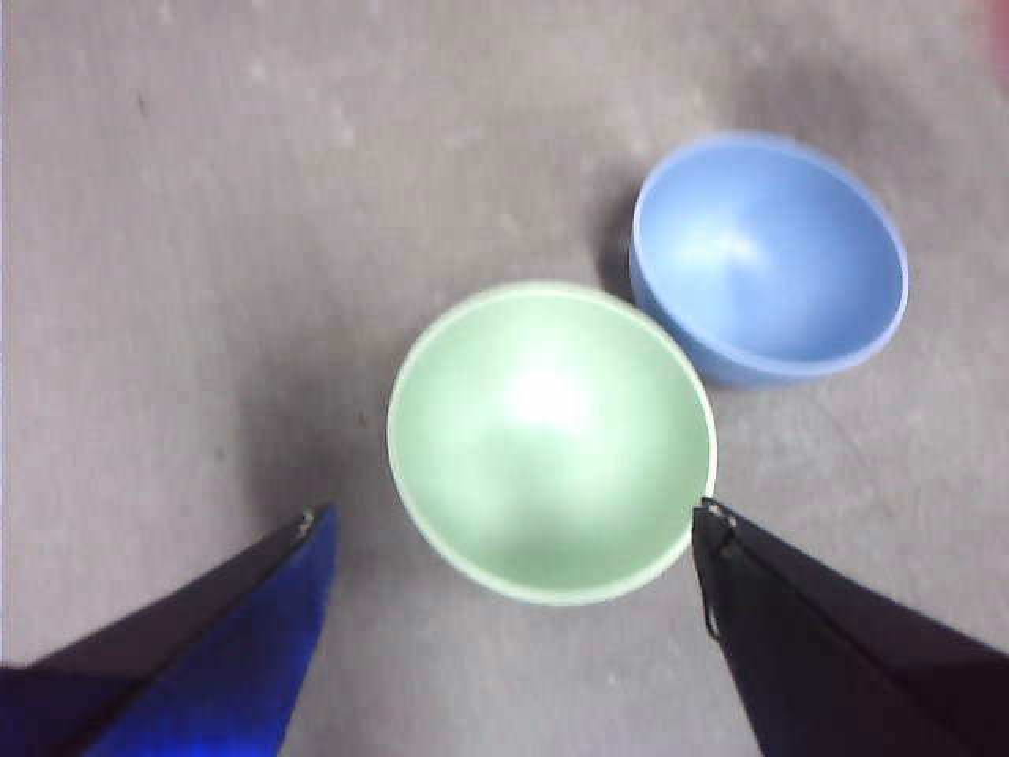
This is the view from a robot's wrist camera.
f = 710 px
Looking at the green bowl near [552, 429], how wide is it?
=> 149 millimeters
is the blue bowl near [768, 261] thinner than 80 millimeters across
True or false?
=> false
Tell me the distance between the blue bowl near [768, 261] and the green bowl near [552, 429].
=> 181 millimeters
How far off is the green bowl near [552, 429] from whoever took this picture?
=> 398 millimeters
